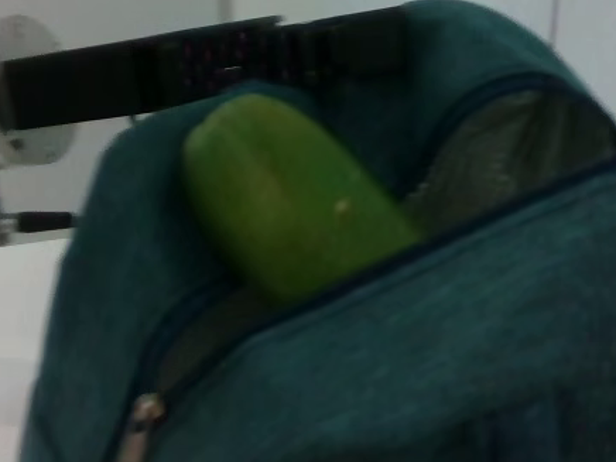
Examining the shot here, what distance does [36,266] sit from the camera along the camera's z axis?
0.69 meters

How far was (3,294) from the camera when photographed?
0.64m

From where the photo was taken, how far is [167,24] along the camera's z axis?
1.31 meters

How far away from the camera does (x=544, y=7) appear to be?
578 mm

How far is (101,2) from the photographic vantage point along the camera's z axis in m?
1.28

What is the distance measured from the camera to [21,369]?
1.747 ft

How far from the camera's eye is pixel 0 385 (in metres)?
0.52
